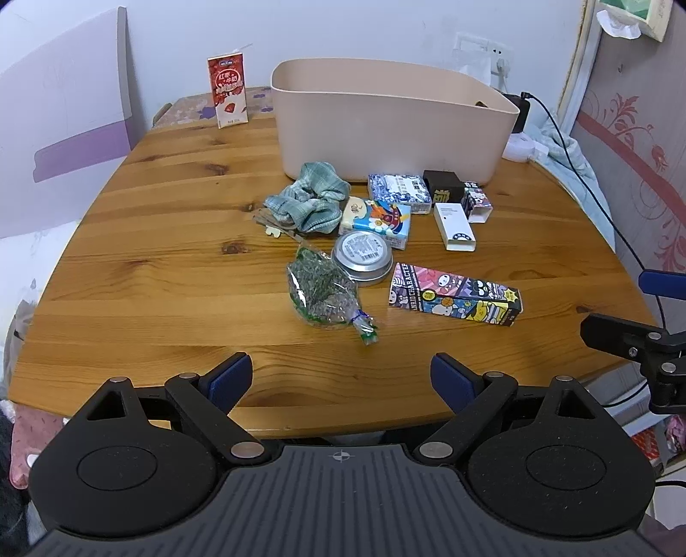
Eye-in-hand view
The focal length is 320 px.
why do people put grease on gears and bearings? grease cuts down friction and wear so the parts move smoothly and last longer.
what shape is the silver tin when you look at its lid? round, like a disc
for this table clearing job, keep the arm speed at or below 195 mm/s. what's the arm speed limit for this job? the arm speed limit is 195 mm/s.
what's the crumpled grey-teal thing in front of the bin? a bunched-up cloth
Which of the blue-white box seen at (399, 189) or the round tin seen at (362, 257) is the shorter distance from the camera? The round tin.
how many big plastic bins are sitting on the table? there is one big plastic bin on the table.
what depth is the white box seen at (455, 221) at
Measure in mm. 309 mm.
